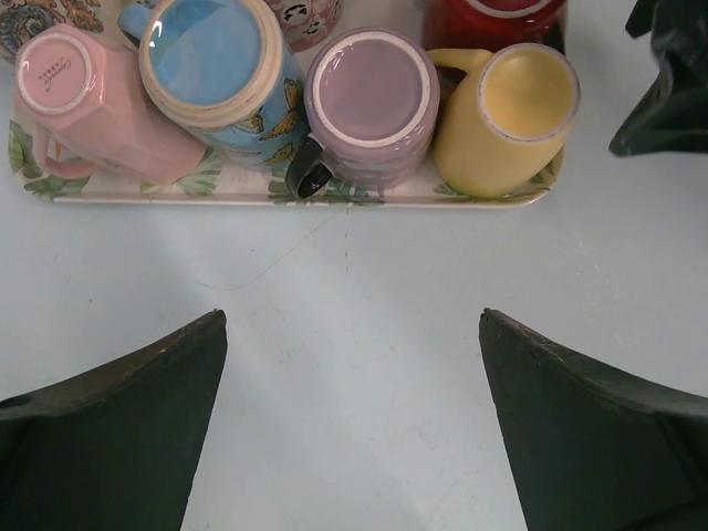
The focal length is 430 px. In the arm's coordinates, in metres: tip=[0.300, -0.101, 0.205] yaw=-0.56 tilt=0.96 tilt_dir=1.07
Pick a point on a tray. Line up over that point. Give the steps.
Tray: pixel (219, 181)
Spot straight below the gripper: (379, 309)
Gap right in the picture ≈ -0.129 m
Gap up in the picture ≈ 0.106 m
Picture right, in the arm's axes = (cos(yaw), sin(yaw)) = (cos(-0.56), sin(-0.56)) = (0.847, -0.531)
Picture up, in the arm's axes = (-sin(yaw), cos(yaw)) = (0.531, 0.847)
Move = gap right * picture right + gap up * picture up = -0.129 * (0.847, -0.531) + 0.106 * (0.531, 0.847) = (-0.053, 0.158) m
New position = tip + move = (0.300, -0.101) + (-0.053, 0.158) = (0.247, 0.057) m
Length of the move = sqrt((-0.053)^2 + 0.158^2) = 0.167 m
Lined up before the move (within 0.02 m)? 0.167 >= 0.02, so no
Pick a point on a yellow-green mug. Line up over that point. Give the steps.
Yellow-green mug: pixel (507, 118)
Spot straight below the gripper: (379, 309)
Gap right in the picture ≈ 0.076 m
Gap up in the picture ≈ 0.106 m
Picture right, in the arm's axes = (cos(yaw), sin(yaw)) = (cos(-0.56), sin(-0.56)) = (0.847, -0.531)
Picture up, in the arm's axes = (-sin(yaw), cos(yaw)) = (0.531, 0.847)
Move = gap right * picture right + gap up * picture up = 0.076 * (0.847, -0.531) + 0.106 * (0.531, 0.847) = (0.121, 0.049) m
New position = tip + move = (0.300, -0.101) + (0.121, 0.049) = (0.421, -0.052) m
Length of the move = sqrt(0.121^2 + 0.049^2) = 0.131 m
Lined up before the move (within 0.02 m)? 0.131 >= 0.02, so no
